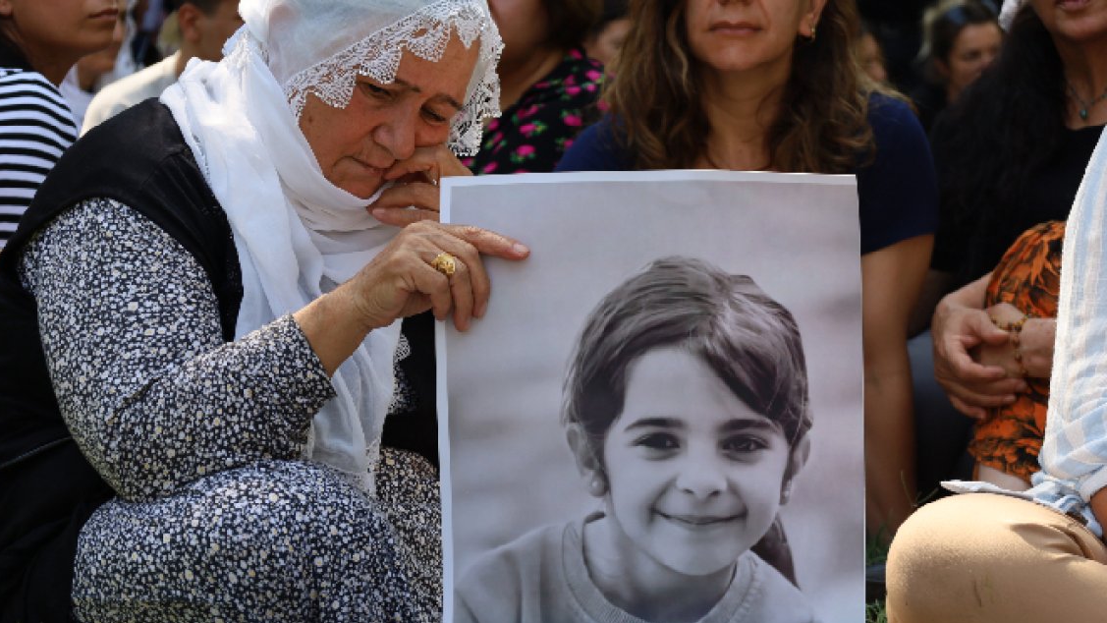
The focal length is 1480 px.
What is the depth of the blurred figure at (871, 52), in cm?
412.5
